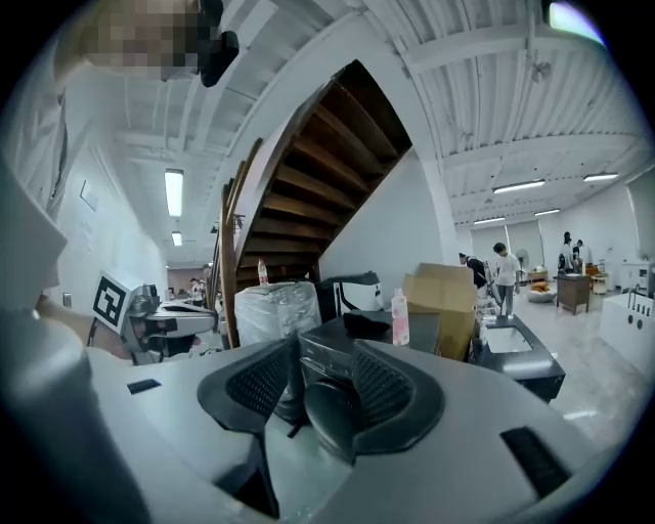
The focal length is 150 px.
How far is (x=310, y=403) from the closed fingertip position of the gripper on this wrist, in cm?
85.2

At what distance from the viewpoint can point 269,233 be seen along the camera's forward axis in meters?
1.657

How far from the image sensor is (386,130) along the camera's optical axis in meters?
1.242

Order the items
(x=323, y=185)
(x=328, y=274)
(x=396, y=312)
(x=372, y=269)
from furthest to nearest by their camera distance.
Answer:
(x=328, y=274)
(x=372, y=269)
(x=323, y=185)
(x=396, y=312)

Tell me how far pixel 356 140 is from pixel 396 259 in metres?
1.321

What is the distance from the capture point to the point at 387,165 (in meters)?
1.592

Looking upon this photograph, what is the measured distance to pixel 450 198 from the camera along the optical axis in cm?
292.4

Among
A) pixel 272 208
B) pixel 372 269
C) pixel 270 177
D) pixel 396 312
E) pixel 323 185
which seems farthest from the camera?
pixel 372 269

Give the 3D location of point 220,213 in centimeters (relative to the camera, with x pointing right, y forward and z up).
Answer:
(-127.7, 158.9, 58.8)

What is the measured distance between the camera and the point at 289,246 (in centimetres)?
189.8

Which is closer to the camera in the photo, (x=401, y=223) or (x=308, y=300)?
(x=308, y=300)

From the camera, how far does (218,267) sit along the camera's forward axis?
6.666 feet

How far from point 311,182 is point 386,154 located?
946 mm

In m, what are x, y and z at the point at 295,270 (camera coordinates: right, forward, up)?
(-0.480, 2.299, -0.128)

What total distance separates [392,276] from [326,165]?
4.546 ft

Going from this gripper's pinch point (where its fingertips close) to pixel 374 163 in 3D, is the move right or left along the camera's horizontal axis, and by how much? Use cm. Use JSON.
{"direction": "right", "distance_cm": 50.8}

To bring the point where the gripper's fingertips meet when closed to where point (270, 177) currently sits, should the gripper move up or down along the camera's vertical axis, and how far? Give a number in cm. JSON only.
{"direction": "up", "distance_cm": 69.4}

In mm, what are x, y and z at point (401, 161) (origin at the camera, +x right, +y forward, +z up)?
(897, 1547, 1215)

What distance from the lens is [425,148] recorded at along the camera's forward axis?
129.2cm

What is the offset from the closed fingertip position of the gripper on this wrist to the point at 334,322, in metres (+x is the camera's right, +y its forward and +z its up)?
(0.050, 0.782, -0.312)

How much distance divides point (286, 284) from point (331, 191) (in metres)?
1.058

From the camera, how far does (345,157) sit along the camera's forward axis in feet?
4.279

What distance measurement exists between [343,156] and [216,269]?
2319 mm

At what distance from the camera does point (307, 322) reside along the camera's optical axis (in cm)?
112.5

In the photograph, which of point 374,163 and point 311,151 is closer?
point 311,151

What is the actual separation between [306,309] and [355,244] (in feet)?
3.934
